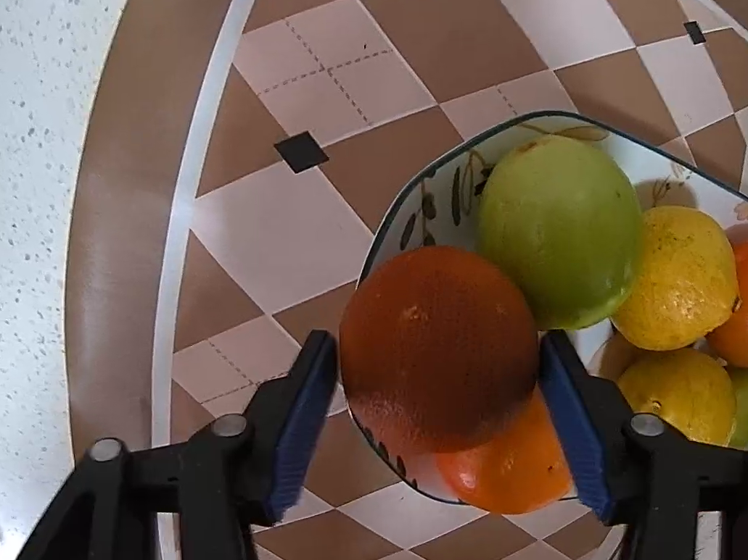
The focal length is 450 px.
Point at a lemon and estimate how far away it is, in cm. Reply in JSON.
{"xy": [679, 281], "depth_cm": 13.5}
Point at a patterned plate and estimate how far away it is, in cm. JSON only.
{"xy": [432, 205], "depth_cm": 14.2}
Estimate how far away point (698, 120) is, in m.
0.200
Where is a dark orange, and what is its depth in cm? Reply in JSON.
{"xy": [440, 346], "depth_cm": 9.1}
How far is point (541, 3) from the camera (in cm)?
16.7
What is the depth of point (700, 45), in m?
0.195
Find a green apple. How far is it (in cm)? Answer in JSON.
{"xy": [559, 230], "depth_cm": 11.7}
